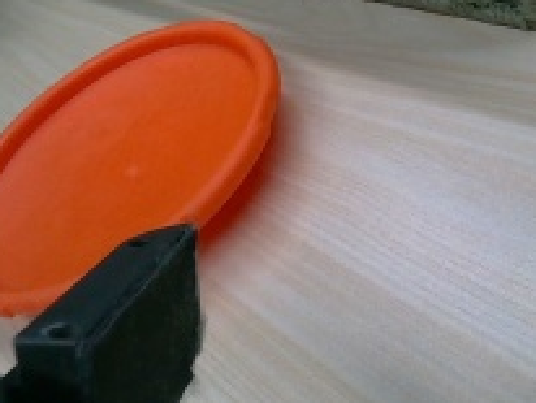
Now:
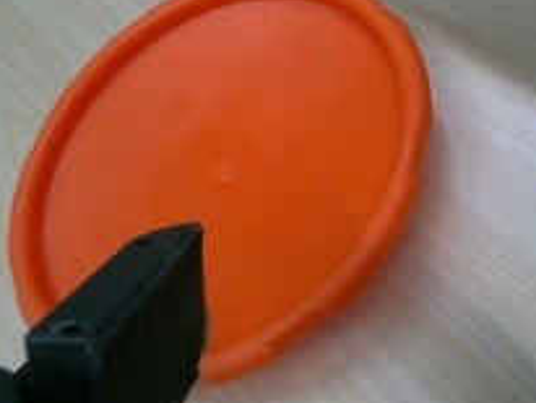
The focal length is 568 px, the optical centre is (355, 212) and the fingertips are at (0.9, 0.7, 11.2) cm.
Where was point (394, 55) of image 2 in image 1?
[254, 59]
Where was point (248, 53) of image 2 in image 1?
[151, 87]
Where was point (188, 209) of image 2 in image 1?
[102, 202]
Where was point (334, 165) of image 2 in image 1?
[215, 146]
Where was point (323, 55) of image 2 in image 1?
[207, 77]
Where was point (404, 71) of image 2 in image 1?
[260, 65]
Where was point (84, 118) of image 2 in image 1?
[18, 151]
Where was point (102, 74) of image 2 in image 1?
[33, 120]
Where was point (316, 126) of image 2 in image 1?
[202, 124]
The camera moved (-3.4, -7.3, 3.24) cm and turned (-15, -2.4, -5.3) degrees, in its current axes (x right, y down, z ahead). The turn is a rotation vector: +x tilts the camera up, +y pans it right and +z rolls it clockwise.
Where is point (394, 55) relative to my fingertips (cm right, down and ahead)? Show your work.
Same point in image 1: (254, 59)
Lens distortion: small
Without the rotation = (254, 59) rotated by (15, 2.4, 5.3) degrees = (292, -124)
Shift in y = -124 - 55 = -179 px
Pixels from centre = -124 - 212 = -336 px
Depth = (focal length * move down - pixels from centre * move ahead) / shift = (568 * (-7.3) - (-336) * 3.24) / (-179) = (-4146.4 - (-1088.64)) / (-179) = -3057.76 / (-179) = 17.1 cm
Right of the camera = (x - centre x) * depth / focal length = (394 - 355) * 17.1 / 568 = 1.2 cm
Down from the camera = (y - centre y) * depth / focal length = (55 - 212) * 17.1 / 568 = -4.7 cm
From the fingertips = (right, down, depth) - fingertips = (1.2, -4.7, 17.1) - (0.9, 0.7, 11.2) = (0.3, -5.4, 5.9) cm
Between the fingers? no
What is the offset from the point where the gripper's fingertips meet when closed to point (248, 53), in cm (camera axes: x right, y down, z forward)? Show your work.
Same point in image 1: (151, 87)
Lens distortion: small
Without the rotation = (151, 87) rotated by (15, 2.4, 5.3) degrees = (179, -99)
Shift in y = -99 - 53 = -152 px
Pixels from centre = -99 - 212 = -311 px
Depth = (focal length * move down - pixels from centre * move ahead) / shift = (568 * (-7.3) - (-311) * 3.24) / (-152) = (-4146.4 - (-1007.64)) / (-152) = -3138.76 / (-152) = 20.6 cm
Right of the camera = (x - centre x) * depth / focal length = (248 - 355) * 20.6 / 568 = -3.9 cm
Down from the camera = (y - centre y) * depth / focal length = (53 - 212) * 20.6 / 568 = -5.8 cm
From the fingertips = (right, down, depth) - fingertips = (-3.9, -5.8, 20.6) - (0.9, 0.7, 11.2) = (-4.8, -6.5, 9.4) cm
Between the fingers? no
